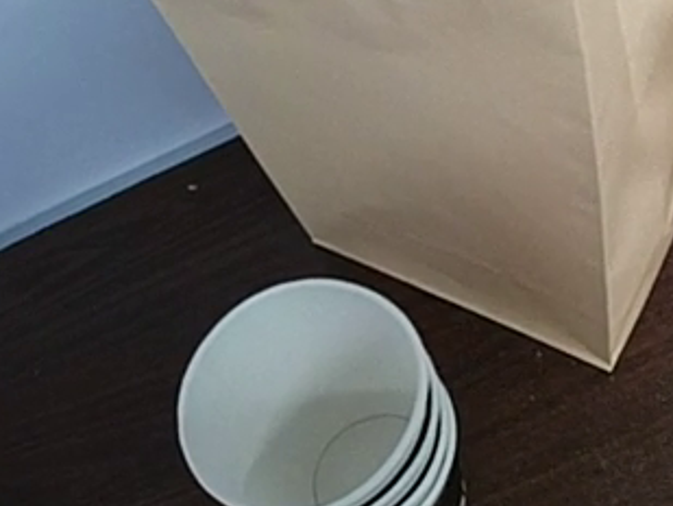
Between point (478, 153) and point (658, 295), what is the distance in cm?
17.6

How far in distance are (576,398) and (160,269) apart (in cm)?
30.2

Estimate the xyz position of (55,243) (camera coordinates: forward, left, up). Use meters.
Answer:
(0.576, 0.232, 0.007)

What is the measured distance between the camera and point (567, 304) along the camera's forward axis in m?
0.335

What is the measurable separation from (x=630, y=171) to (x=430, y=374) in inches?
4.54

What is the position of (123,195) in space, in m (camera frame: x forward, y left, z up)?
(0.579, 0.174, 0.047)

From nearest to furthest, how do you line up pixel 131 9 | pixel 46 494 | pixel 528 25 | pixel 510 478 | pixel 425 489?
pixel 528 25, pixel 425 489, pixel 510 478, pixel 46 494, pixel 131 9

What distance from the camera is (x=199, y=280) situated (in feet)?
1.636

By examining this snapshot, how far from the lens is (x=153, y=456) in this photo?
43.2cm

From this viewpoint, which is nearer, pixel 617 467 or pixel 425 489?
pixel 425 489

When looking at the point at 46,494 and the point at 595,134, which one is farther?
the point at 46,494

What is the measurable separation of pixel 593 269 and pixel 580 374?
0.334 ft

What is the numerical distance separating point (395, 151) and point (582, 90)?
11.5 centimetres

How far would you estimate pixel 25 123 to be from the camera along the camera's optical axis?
21.49 inches

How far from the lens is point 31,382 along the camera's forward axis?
0.500m

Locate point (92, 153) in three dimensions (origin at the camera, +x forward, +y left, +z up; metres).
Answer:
(0.587, 0.204, 0.083)

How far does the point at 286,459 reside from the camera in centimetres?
30.8

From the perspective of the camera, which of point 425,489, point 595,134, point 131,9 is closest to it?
point 595,134

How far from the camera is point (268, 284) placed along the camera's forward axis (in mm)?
477

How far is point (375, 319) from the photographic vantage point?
0.259 metres

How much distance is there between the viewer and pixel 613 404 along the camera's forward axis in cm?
35.8

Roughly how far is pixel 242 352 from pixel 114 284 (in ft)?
0.932

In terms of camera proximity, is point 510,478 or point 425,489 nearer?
point 425,489
